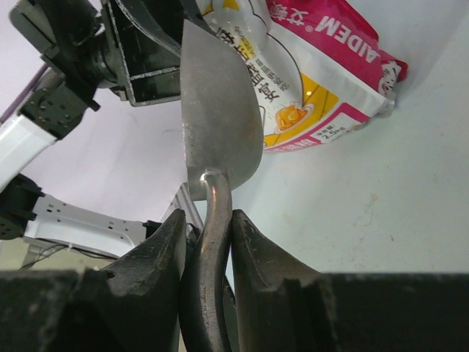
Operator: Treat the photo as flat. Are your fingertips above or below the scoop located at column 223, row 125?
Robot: Below.
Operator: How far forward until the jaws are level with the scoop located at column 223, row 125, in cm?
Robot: Approx. 3.1 centimetres.
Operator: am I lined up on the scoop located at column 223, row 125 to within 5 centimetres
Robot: Yep.
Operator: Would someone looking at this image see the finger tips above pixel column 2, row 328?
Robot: Yep.
